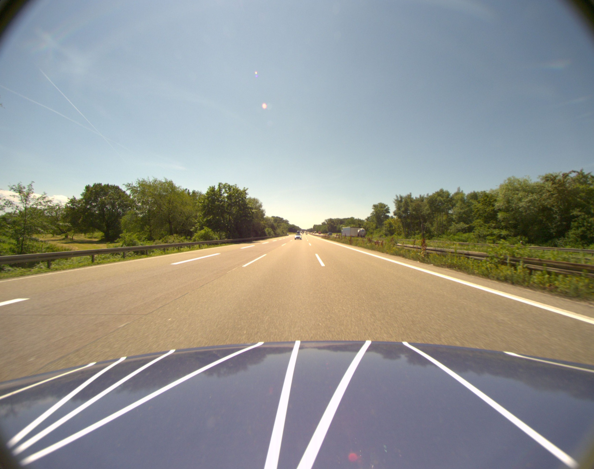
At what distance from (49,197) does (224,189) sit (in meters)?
22.0

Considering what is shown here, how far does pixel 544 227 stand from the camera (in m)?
26.7

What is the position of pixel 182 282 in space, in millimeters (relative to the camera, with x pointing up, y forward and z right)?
(-1600, 7226, -3997)

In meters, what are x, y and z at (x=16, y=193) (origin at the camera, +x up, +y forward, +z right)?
(4.30, 20.75, -28.00)

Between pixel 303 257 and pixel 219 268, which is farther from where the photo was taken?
pixel 303 257

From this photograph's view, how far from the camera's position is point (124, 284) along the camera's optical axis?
7115 millimetres

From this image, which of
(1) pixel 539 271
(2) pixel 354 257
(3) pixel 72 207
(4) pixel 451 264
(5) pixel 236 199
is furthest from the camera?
(3) pixel 72 207

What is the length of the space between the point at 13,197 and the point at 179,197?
29.8 meters

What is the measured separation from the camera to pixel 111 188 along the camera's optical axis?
7104cm

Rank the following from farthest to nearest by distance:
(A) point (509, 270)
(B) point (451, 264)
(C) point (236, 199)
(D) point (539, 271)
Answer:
1. (C) point (236, 199)
2. (B) point (451, 264)
3. (A) point (509, 270)
4. (D) point (539, 271)

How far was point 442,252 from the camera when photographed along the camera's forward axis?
10.00 meters

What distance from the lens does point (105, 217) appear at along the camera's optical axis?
6990 cm

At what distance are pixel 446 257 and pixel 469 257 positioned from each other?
52.1 inches

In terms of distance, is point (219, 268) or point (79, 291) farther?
point (219, 268)

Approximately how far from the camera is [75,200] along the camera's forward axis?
63545 mm

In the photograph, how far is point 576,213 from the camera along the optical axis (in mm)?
23249

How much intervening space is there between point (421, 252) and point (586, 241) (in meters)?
26.4

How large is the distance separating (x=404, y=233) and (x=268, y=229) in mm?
44830

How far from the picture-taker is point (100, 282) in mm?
7376

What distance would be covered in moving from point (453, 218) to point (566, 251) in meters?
25.5

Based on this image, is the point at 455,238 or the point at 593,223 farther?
the point at 455,238

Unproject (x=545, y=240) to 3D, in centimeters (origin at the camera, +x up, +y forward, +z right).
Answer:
(-52, 2666, 3157)

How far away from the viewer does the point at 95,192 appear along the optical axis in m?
66.0
